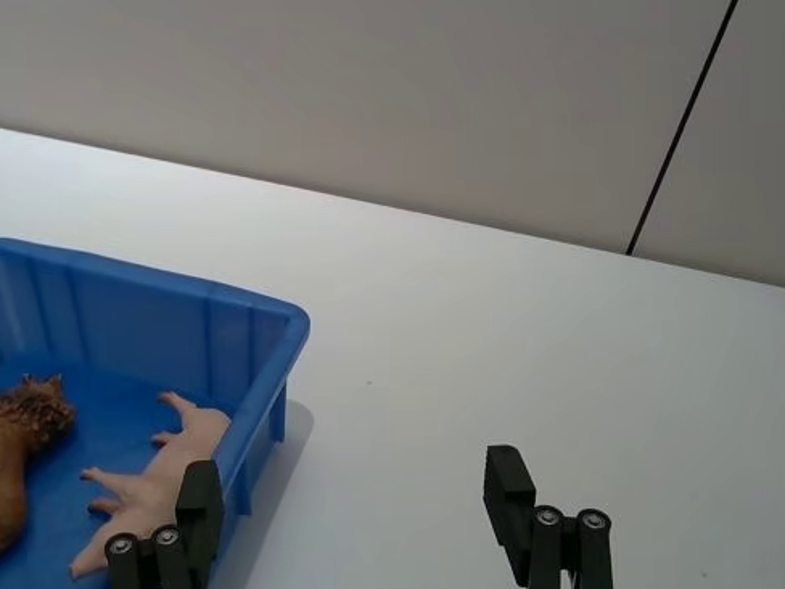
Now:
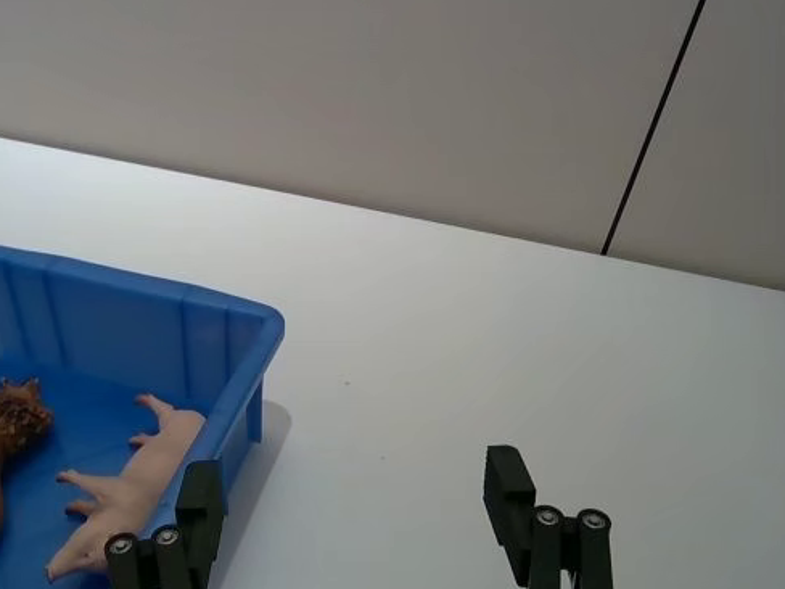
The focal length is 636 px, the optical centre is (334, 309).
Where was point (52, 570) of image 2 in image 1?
[76, 568]
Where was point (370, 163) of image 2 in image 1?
[392, 161]
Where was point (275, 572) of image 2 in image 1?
[299, 574]
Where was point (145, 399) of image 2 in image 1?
[168, 397]
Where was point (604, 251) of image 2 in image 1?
[628, 252]
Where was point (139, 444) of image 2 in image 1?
[162, 443]
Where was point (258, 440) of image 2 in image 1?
[280, 439]
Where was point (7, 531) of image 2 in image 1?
[30, 528]
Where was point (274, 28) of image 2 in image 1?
[297, 24]
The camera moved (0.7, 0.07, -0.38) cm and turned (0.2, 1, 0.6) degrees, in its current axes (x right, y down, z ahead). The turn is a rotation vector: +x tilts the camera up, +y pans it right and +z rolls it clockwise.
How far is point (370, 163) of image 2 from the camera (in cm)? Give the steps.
Same point in image 1: (392, 161)
Lens distortion: small
With the camera's turn undone = (392, 161) rotated by (-0.2, -1, -0.6) degrees = (379, 163)
Parallax in x = 379 - 370 = 9 px, too small to triangulate
Depth by eye ≈ 52.8 cm
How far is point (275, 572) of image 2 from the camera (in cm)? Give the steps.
Same point in image 1: (299, 574)
Lens distortion: small
With the camera's turn undone = (299, 574) rotated by (-0.2, -1, -0.6) degrees = (291, 577)
Parallax in x = 291 - 275 = 16 px
Pixels from centre = 291 - 334 = -43 px
Depth = (focal length · move right - pixels from centre · move ahead) / parallax = (636 · 0.7 - (-43) · (-0.38)) / 16 = (445.2 - 16.34) / 16 = 428.86 / 16 = 26.8 cm
